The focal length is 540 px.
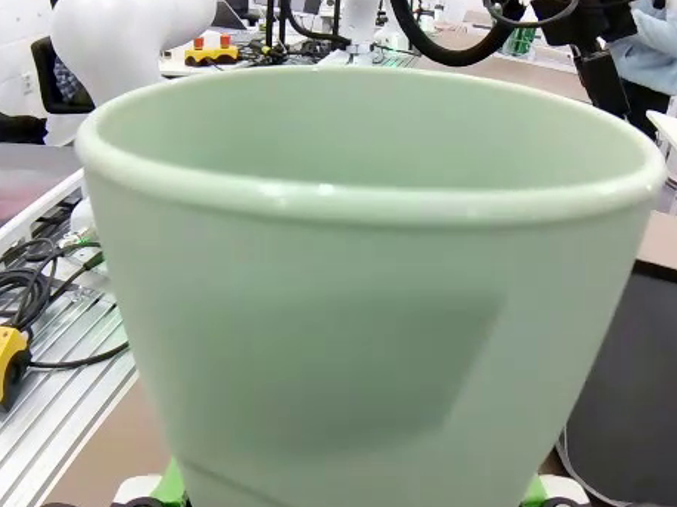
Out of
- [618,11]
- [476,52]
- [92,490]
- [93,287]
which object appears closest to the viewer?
[92,490]

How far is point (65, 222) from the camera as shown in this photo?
2.497 feet

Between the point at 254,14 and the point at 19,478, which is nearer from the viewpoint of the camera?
the point at 19,478

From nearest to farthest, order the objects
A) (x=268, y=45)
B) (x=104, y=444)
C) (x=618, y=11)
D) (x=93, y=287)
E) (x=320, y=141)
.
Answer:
(x=320, y=141) → (x=104, y=444) → (x=618, y=11) → (x=93, y=287) → (x=268, y=45)

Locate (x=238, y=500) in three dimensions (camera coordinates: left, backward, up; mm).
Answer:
(15, -72, -36)

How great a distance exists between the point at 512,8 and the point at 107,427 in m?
0.501

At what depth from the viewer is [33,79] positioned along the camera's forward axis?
2.580 meters

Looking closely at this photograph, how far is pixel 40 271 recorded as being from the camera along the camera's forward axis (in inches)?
23.81

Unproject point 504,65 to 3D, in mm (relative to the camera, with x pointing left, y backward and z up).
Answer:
(-573, -1719, 657)

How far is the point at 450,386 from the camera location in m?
0.055

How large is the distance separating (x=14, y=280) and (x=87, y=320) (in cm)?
13.5

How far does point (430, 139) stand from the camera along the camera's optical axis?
112mm

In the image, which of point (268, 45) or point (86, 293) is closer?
point (86, 293)

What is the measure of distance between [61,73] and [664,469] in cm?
250.4

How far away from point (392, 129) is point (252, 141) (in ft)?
0.099

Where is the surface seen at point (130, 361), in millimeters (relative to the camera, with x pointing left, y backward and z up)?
(236, -566, -120)

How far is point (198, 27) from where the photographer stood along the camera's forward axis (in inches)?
25.31

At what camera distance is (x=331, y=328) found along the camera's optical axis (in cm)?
5.1

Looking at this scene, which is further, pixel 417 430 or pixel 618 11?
pixel 618 11

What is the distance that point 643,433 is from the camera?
34.0 cm

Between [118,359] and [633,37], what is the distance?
5.898 feet

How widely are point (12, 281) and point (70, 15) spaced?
0.370 metres

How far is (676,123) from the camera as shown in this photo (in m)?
1.327
